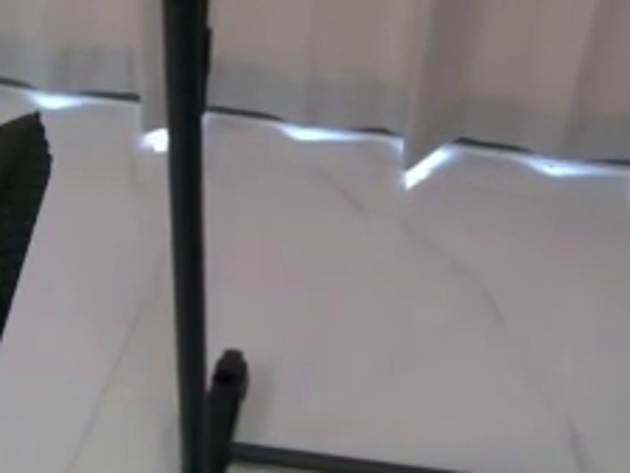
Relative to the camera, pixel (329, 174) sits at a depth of five feet.
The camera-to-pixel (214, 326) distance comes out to four feet.
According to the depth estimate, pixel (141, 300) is four feet from the camera.
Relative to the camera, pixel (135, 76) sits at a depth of five feet.
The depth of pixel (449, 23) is four feet.
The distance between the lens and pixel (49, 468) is three feet.
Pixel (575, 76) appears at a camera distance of four feet.
